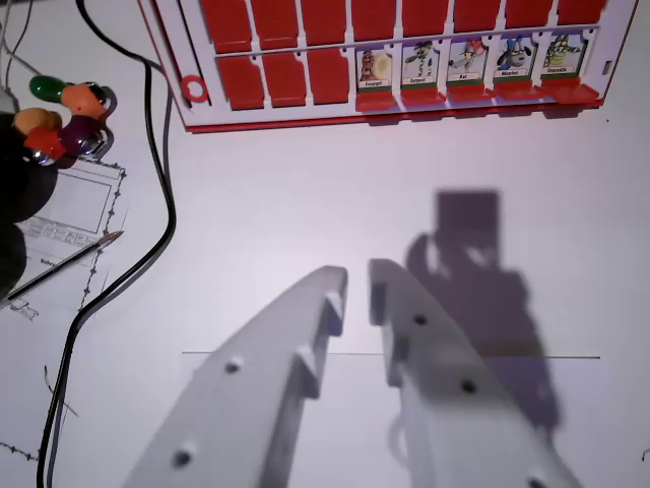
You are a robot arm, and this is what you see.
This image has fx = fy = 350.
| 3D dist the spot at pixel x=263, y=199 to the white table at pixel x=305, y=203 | 3.4 cm |
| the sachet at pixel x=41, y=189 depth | sachet not visible |
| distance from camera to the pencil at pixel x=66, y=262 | 28.8 cm |
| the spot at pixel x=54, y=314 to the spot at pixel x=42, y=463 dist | 11.7 cm |
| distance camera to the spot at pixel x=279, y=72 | 24.8 cm |
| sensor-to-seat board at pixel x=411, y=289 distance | no seat board in this image |
